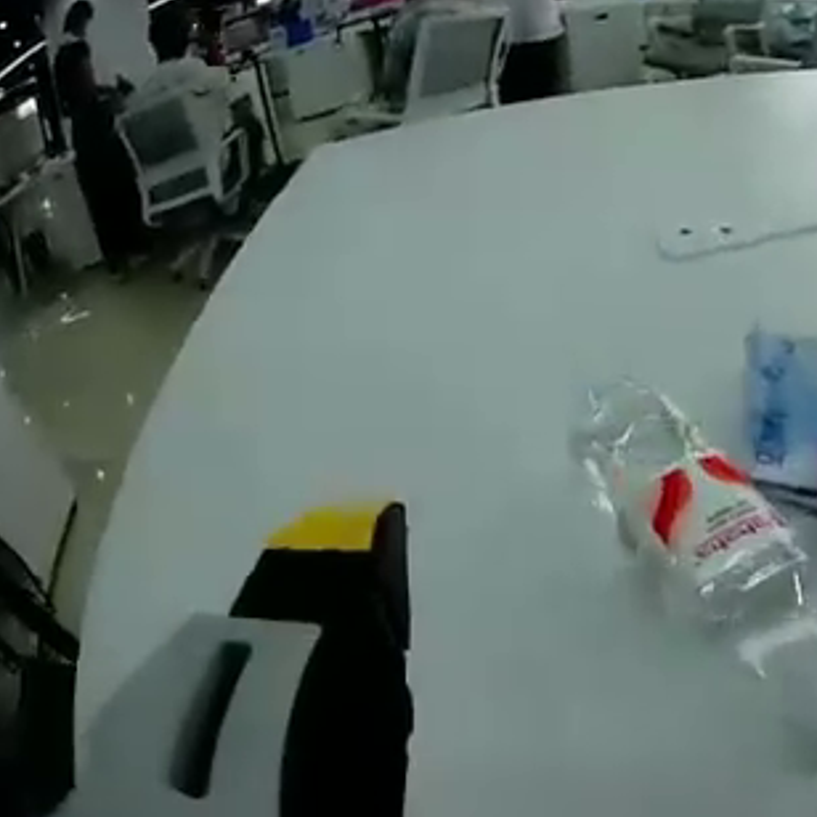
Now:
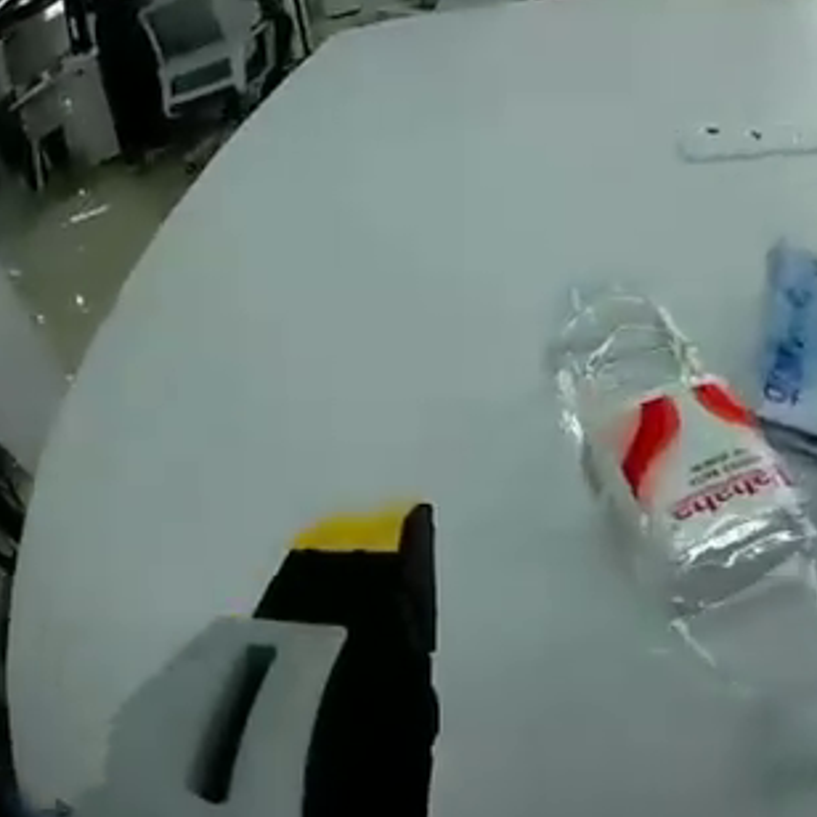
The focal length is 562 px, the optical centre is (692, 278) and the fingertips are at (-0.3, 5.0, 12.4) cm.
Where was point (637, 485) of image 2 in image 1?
[667, 537]
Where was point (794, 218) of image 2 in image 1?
[766, 303]
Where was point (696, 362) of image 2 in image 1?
[698, 439]
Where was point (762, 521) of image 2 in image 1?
[764, 554]
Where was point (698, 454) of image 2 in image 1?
[710, 509]
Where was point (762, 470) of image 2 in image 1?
[760, 516]
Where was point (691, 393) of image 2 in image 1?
[697, 465]
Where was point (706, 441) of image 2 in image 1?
[714, 499]
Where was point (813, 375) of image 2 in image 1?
[794, 439]
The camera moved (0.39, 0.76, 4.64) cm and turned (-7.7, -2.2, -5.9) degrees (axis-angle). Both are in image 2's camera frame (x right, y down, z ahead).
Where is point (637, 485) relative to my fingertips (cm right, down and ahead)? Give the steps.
In image 1: (667, 537)
Lens distortion: too large to triangulate
Estimated depth ≈ 13.9 cm
Right of the camera ≈ -1.4 cm
Down from the camera ≈ 5.4 cm
From the fingertips = (right, down, depth) − fingertips = (-1.4, 5.4, 13.9) − (-0.3, 5.0, 12.4) = (-1.1, 0.4, 1.5) cm
Is that point where the fingertips would close? maybe
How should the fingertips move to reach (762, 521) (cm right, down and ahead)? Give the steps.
In image 1: (764, 554)
Lens distortion: too large to triangulate
Estimated depth ≈ 13.0 cm
Right of the camera ≈ 1.8 cm
Down from the camera ≈ 6.0 cm
From the fingertips = (right, down, depth) − fingertips = (1.8, 6.0, 13.0) − (-0.3, 5.0, 12.4) = (2.1, 1.0, 0.6) cm
Is that point where the fingertips would close? maybe
